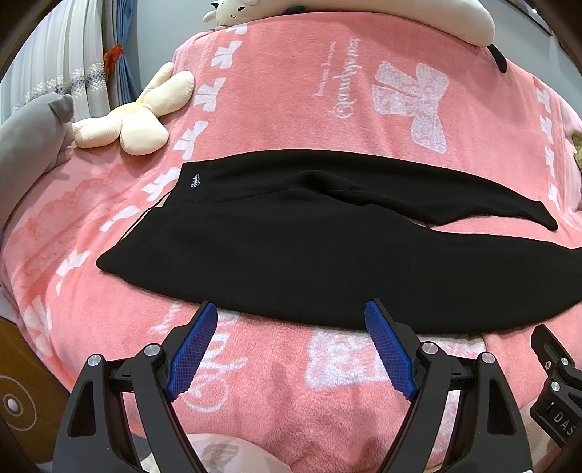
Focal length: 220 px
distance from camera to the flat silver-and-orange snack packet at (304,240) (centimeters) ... flat silver-and-orange snack packet not found
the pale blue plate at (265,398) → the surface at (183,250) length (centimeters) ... pale blue plate not visible
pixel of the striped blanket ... not found
